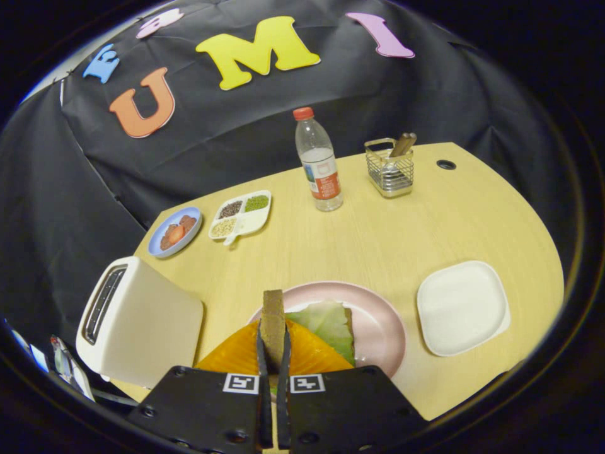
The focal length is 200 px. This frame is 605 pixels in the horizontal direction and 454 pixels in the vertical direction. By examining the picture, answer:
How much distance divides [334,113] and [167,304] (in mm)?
758

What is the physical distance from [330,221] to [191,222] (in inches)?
14.78

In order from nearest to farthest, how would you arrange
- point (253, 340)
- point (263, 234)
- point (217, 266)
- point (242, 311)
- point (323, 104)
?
point (253, 340), point (242, 311), point (217, 266), point (263, 234), point (323, 104)

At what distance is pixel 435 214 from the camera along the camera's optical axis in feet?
1.111

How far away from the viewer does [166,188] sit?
72.7cm

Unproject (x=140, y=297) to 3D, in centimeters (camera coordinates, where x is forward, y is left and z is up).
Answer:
(17.6, 20.0, -10.2)

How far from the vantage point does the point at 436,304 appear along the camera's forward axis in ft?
0.683

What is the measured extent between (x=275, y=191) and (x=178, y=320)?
17.58 inches

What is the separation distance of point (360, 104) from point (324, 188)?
48.4 cm

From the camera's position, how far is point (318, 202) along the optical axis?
416 millimetres

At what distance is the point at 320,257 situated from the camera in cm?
33.7

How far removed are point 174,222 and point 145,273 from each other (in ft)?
1.368

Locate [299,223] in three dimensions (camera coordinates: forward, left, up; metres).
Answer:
(0.421, 0.006, 0.008)

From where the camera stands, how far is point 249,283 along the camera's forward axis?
12.91 inches

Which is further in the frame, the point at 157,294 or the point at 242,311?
the point at 242,311

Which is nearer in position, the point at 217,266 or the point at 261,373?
the point at 261,373

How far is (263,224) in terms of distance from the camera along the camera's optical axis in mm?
430

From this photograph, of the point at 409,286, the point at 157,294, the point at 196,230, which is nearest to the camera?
the point at 157,294

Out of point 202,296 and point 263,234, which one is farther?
point 263,234

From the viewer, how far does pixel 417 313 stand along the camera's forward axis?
0.214 m

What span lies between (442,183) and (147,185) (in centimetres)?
108.6

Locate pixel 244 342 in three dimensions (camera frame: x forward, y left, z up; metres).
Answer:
(0.098, 0.033, -0.078)

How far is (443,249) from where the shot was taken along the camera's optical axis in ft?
0.902
